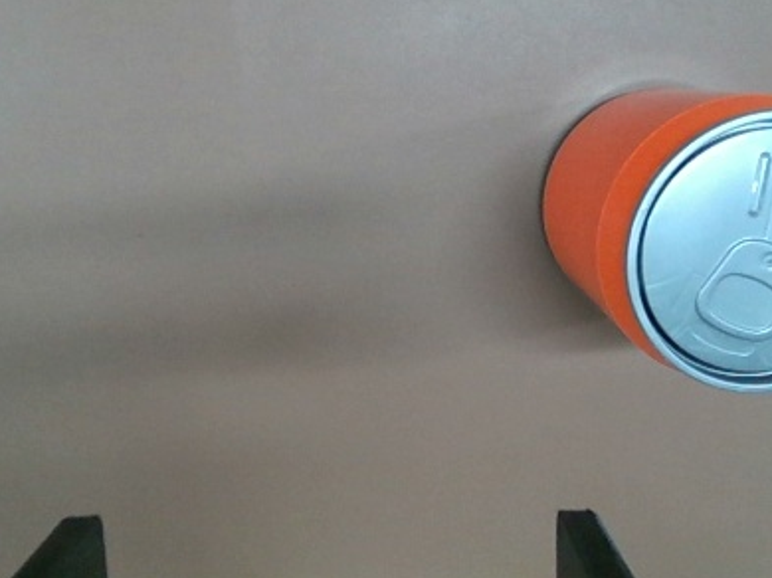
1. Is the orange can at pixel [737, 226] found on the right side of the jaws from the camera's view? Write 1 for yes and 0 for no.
1
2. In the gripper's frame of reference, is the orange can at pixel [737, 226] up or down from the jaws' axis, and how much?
The gripper should go 38 millimeters up.
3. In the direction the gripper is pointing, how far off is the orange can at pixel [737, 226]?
278 millimeters from the fingertips.
